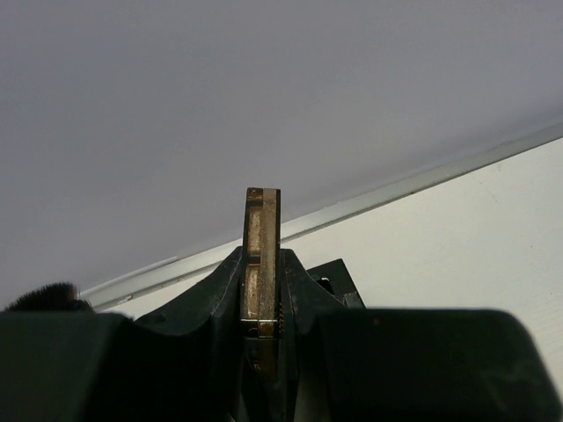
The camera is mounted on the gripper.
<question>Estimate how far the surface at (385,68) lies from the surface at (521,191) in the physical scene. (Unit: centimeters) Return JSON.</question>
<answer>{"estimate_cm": 25.0}</answer>
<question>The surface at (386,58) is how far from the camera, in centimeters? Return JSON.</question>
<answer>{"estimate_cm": 28.2}</answer>
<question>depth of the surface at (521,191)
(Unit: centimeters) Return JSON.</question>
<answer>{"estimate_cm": 40.6}</answer>
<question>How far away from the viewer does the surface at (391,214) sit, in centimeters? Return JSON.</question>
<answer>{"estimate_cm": 41.0}</answer>
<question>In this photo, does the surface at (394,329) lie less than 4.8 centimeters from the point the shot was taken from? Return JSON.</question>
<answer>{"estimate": true}</answer>
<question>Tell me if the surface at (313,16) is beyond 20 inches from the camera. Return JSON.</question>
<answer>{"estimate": false}</answer>
